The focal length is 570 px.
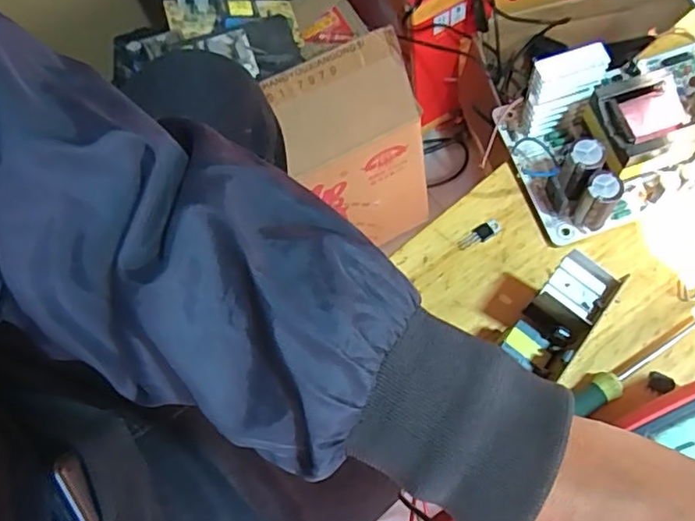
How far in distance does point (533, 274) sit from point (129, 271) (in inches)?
9.69

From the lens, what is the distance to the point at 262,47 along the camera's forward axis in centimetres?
70.4

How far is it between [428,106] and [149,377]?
2.927ft

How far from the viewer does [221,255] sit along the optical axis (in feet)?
0.667

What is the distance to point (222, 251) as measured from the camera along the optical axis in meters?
0.202

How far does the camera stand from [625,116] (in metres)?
0.335

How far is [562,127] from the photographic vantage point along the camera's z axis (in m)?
0.385

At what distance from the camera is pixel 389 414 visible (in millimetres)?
197

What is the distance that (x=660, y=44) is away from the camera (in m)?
0.410

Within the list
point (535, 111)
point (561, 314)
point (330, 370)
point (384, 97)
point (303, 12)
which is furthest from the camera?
point (303, 12)

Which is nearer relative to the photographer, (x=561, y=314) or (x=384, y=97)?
(x=561, y=314)

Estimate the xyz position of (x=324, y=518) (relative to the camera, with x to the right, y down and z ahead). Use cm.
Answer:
(-2.2, 26.2, 55.7)

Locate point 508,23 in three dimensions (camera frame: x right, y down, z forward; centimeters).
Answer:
(24.8, -35.2, 88.6)

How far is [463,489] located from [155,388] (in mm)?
123

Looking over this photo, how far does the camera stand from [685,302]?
1.086 feet

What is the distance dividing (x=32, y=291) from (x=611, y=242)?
312mm

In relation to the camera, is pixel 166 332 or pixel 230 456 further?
pixel 230 456

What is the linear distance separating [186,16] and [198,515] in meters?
0.573

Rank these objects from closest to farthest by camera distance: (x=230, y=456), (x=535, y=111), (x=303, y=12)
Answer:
(x=535, y=111) < (x=230, y=456) < (x=303, y=12)

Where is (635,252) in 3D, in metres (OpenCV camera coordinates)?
(0.186, -0.005, 0.349)

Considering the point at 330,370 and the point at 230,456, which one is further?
the point at 230,456

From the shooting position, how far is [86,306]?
225 mm

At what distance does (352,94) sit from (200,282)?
0.532m
